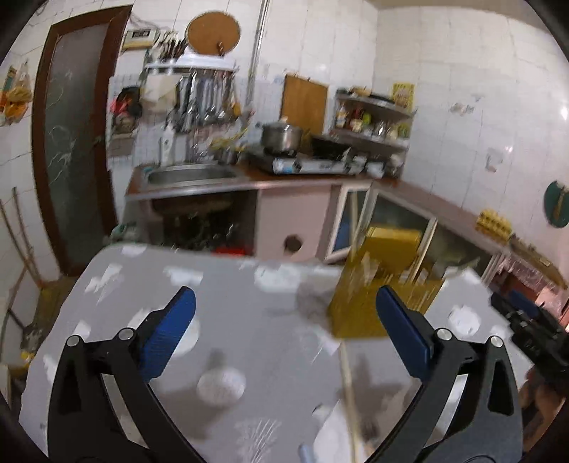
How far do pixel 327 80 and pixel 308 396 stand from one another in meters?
2.028

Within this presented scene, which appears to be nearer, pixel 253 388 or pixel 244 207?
pixel 253 388

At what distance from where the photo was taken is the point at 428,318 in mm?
357

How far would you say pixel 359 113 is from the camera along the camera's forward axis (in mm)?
1668

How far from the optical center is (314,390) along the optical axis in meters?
0.231

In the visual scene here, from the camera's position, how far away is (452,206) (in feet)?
4.443

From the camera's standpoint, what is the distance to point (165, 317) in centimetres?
7.7

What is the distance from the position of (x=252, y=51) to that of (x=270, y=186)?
3.391ft

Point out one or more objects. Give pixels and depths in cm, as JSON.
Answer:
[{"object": "single chopstick", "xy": [349, 388], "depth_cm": 23.4}]

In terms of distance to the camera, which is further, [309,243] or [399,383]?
[309,243]

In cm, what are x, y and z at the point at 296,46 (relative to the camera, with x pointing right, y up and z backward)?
(9.1, 139.5, -127.8)

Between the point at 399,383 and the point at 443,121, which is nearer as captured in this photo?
the point at 399,383

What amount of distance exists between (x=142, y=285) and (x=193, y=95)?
120.6 centimetres

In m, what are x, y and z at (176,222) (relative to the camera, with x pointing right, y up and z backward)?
(-0.727, 0.029, -1.355)

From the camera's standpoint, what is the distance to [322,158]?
152.4 centimetres

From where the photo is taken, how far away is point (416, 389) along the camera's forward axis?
0.715 ft

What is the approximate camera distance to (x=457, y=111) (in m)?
1.211

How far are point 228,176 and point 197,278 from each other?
2.526ft
